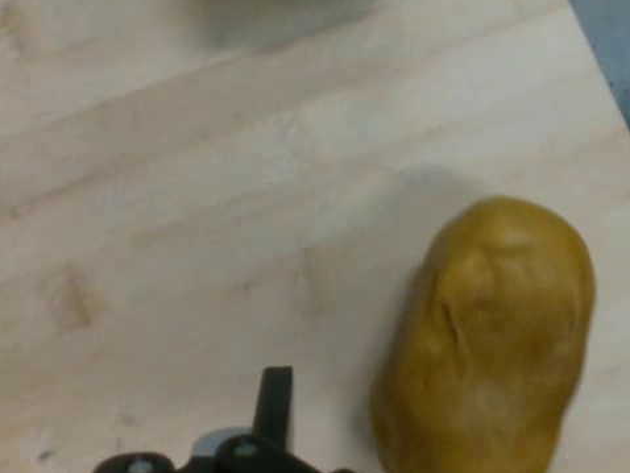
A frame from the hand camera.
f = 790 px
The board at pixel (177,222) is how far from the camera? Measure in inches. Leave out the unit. 10.8
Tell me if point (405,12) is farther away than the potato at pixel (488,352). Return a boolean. true
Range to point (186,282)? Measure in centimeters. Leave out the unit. 27.2
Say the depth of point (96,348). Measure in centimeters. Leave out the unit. 26.7
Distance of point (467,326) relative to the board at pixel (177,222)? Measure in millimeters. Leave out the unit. 113
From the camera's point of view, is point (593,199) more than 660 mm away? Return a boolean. false
